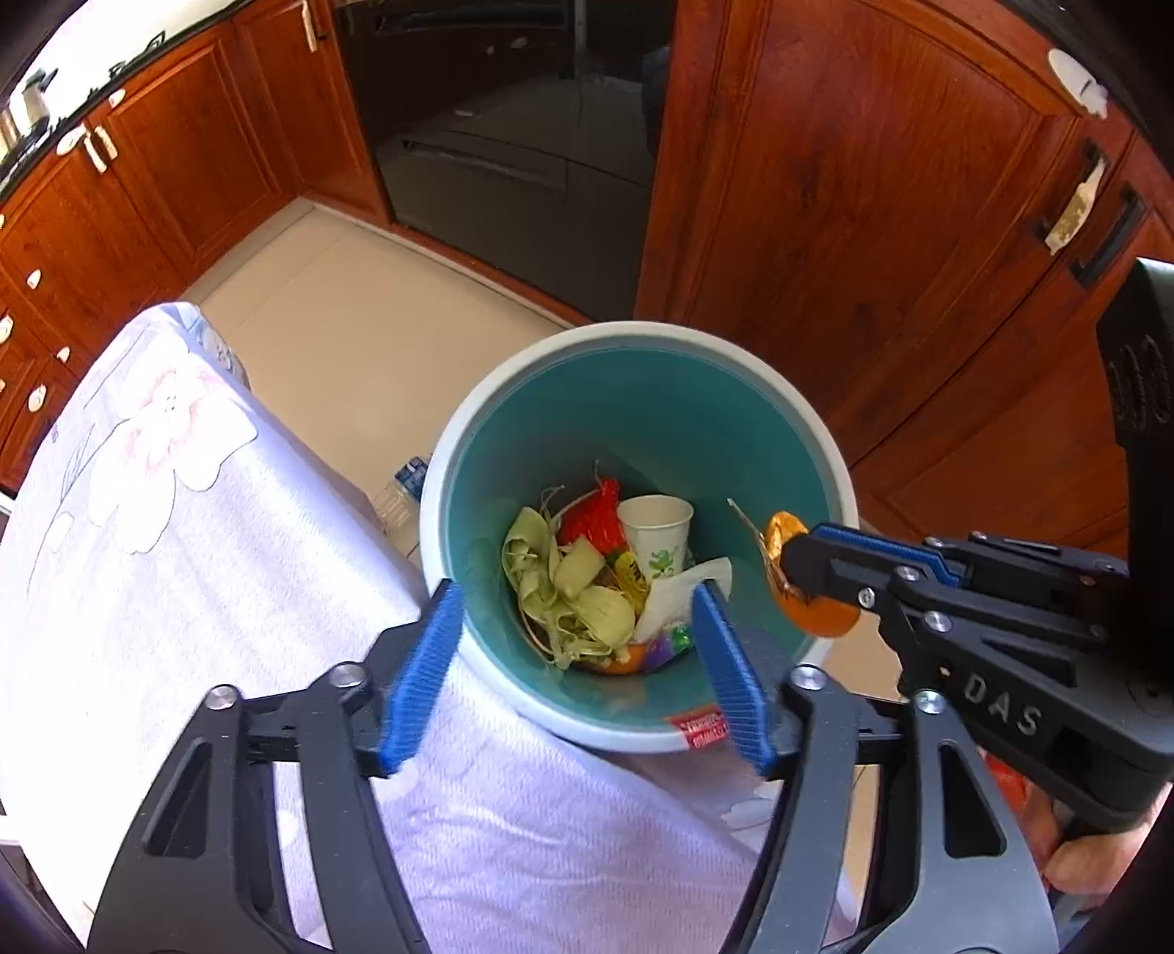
Q: gripper aperture needed for the white paper cup seen at [654, 521]? Answer in cm. A rough figure will do.
A: about 5 cm
Q: Out of the teal trash bin seen at [679, 412] and the white paper cup seen at [654, 521], which one is the farther away?
A: the white paper cup
Q: How long is the white paper cup seen at [654, 521] in reality? Answer in cm. A rough figure will do.
A: about 8 cm
